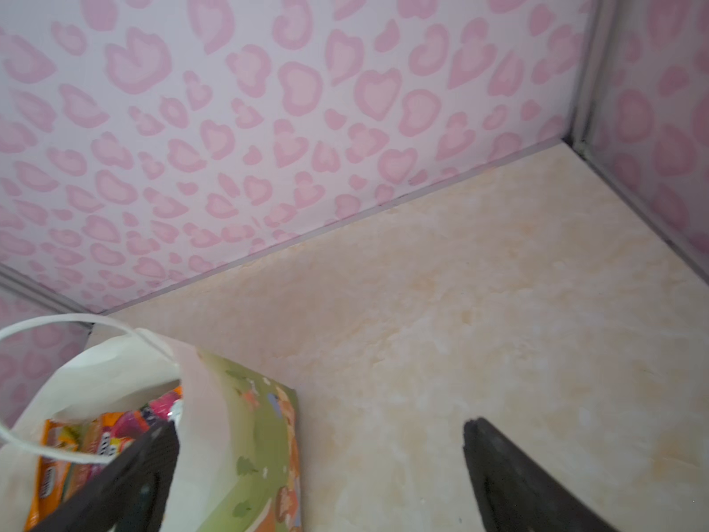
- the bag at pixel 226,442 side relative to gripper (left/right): Left.
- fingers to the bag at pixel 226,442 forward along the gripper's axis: 9.0 centimeters.
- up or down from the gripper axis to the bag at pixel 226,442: Down.
